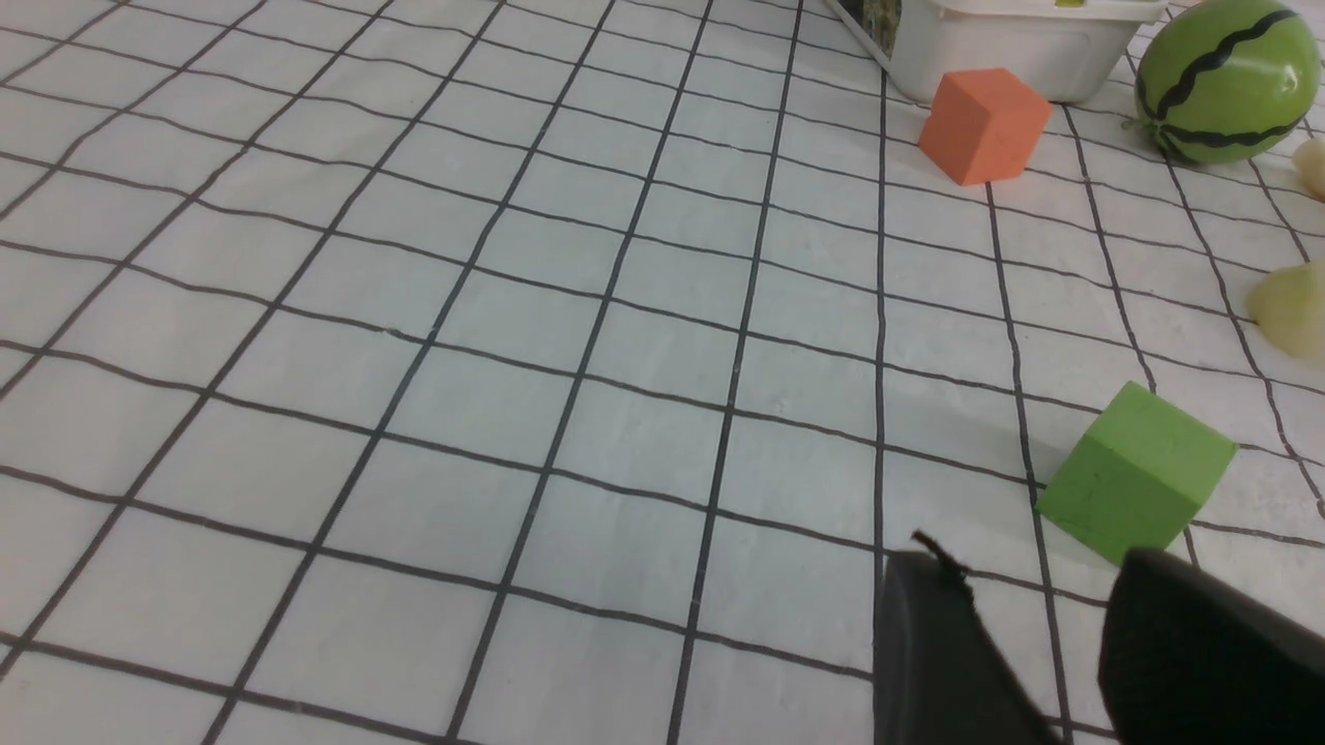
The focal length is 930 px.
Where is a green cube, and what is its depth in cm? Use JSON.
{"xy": [1132, 475], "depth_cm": 25.7}
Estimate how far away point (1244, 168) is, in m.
0.484
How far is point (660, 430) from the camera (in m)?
0.278
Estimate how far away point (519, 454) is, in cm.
26.1
